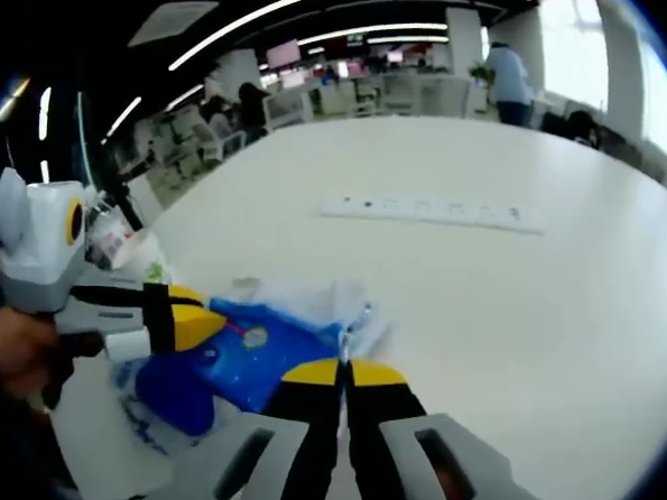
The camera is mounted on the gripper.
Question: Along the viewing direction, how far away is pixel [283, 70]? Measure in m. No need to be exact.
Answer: 2.61 m.

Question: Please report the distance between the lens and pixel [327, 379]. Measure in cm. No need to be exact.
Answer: 8 cm.

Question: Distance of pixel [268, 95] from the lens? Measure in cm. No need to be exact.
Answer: 206 cm.

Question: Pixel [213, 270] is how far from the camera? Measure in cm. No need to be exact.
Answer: 27 cm.

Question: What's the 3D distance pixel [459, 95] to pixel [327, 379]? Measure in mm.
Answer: 1700 mm.

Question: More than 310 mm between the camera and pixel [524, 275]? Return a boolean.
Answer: False

